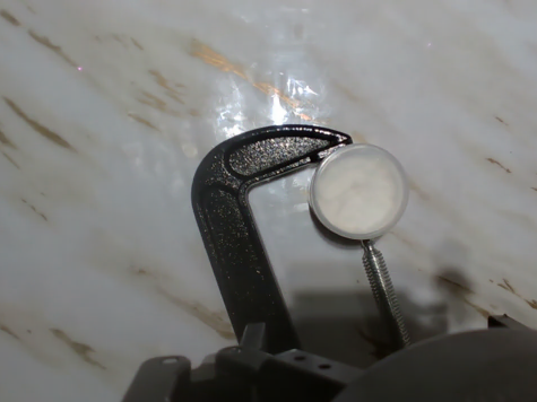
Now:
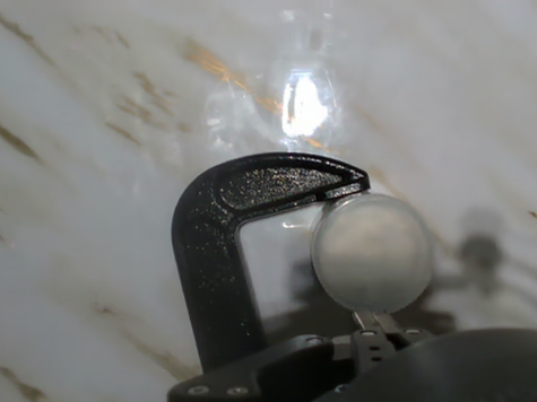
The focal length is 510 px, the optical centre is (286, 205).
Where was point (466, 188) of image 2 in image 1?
[433, 143]
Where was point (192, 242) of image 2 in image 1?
[210, 206]
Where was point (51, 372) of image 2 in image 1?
[97, 329]
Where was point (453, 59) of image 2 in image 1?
[413, 37]
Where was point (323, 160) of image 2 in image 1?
[313, 129]
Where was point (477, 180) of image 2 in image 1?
[442, 135]
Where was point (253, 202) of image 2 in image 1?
[258, 168]
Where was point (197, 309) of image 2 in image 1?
[218, 263]
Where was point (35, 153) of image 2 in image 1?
[70, 144]
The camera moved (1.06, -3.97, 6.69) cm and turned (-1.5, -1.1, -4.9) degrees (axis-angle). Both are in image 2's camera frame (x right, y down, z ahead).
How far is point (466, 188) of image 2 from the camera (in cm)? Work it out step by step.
Match in image 1: (433, 143)
Lens distortion: small
Without the rotation = (433, 143) rotated by (1.5, 1.1, 4.9) degrees = (450, 142)
Parallax in y = 142 - 188 = -46 px
Pixels from centre = 142 - 205 = -63 px
Depth = (focal length · move down - pixels from centre · move ahead) / parallax = (510 · (-3.97) - (-63) · 6.69) / (-46) = (-2024.7 - (-421.47)) / (-46) = -1603.23 / (-46) = 34.9 cm
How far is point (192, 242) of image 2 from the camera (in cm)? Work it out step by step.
Match in image 1: (210, 206)
Lens distortion: small
Without the rotation = (210, 206) rotated by (1.5, 1.1, 4.9) degrees = (221, 187)
Parallax in y = 187 - 242 = -55 px
Pixels from centre = 187 - 205 = -18 px
Depth = (focal length · move down - pixels from centre · move ahead) / parallax = (510 · (-3.97) - (-18) · 6.69) / (-55) = (-2024.7 - (-120.42)) / (-55) = -1904.28 / (-55) = 34.6 cm
